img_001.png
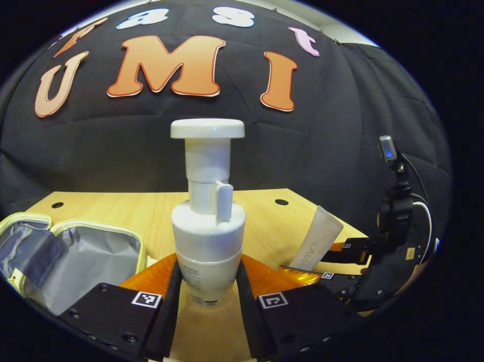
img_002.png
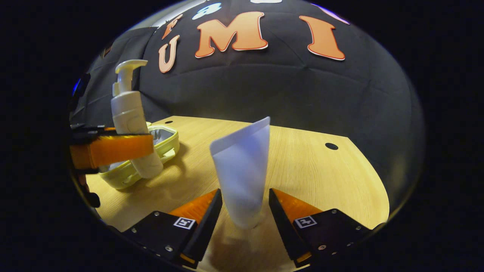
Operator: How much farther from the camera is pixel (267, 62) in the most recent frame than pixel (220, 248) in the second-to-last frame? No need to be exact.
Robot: 0.29 m
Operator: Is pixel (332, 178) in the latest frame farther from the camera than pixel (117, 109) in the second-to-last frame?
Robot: No
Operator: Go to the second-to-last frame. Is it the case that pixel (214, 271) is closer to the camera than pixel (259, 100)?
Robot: Yes
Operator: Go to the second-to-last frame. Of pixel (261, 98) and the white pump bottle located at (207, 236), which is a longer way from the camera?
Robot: Pixel (261, 98)
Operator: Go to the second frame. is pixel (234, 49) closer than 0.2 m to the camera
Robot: No
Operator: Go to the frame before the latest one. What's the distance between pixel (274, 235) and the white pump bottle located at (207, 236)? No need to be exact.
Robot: 0.39 m
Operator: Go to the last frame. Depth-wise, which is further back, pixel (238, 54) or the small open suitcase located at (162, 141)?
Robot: Pixel (238, 54)
